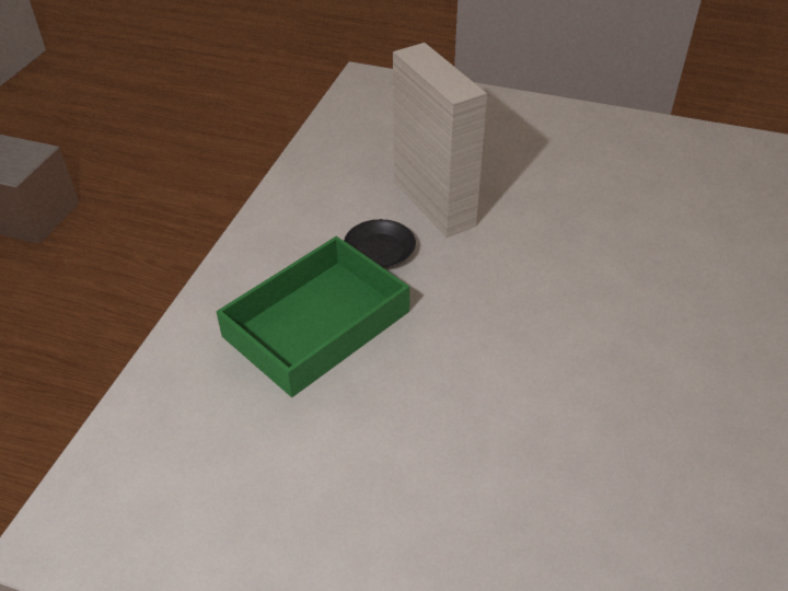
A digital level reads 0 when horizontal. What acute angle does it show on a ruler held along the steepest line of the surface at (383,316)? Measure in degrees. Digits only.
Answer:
90
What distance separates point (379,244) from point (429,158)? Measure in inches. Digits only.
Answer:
5.3
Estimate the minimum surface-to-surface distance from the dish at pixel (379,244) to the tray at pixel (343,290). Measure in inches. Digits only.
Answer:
0.2
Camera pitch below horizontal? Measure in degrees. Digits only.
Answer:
45
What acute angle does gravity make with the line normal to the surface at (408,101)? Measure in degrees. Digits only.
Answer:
90
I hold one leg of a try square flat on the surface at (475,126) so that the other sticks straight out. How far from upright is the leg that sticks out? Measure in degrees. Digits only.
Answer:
90
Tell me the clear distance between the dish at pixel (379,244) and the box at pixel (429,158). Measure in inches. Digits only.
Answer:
1.7
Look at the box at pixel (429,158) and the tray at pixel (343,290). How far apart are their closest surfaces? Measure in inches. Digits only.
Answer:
5.3
